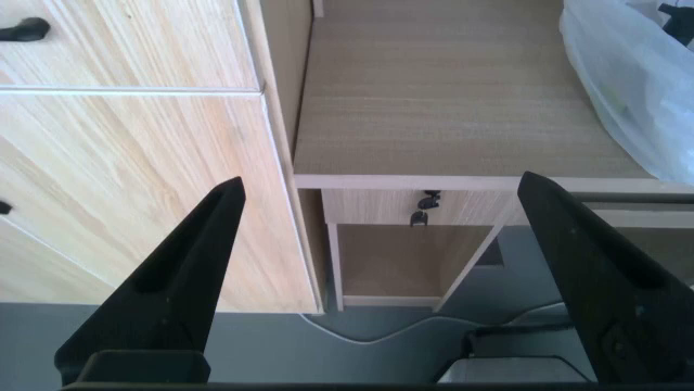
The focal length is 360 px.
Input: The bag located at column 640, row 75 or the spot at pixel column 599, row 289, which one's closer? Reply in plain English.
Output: In the depth comparison of the spot at pixel column 599, row 289 and the bag located at column 640, row 75, the closer one is the spot at pixel column 599, row 289.
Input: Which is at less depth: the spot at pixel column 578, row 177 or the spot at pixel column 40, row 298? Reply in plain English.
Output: Of the spot at pixel column 578, row 177 and the spot at pixel column 40, row 298, the one in front from the camera's view is the spot at pixel column 578, row 177.
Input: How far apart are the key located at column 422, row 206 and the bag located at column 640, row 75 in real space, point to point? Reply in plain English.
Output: Going straight from the key located at column 422, row 206 to the bag located at column 640, row 75 covers 280 mm.
